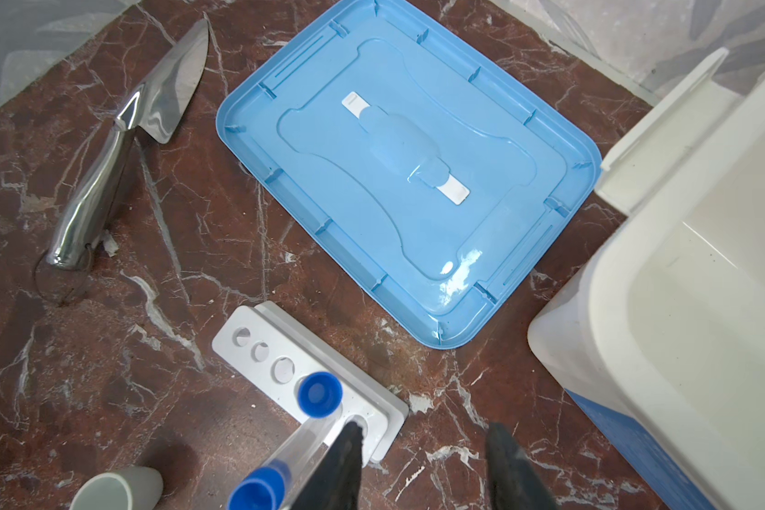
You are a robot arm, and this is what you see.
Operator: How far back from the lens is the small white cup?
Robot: Approx. 9.0 inches.
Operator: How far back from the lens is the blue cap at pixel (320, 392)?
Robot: Approx. 4.7 inches.
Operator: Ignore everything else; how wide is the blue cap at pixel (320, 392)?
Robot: Approx. 0.6 inches.
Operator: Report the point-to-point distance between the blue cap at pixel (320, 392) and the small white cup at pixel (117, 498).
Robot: Approx. 9.7 inches.
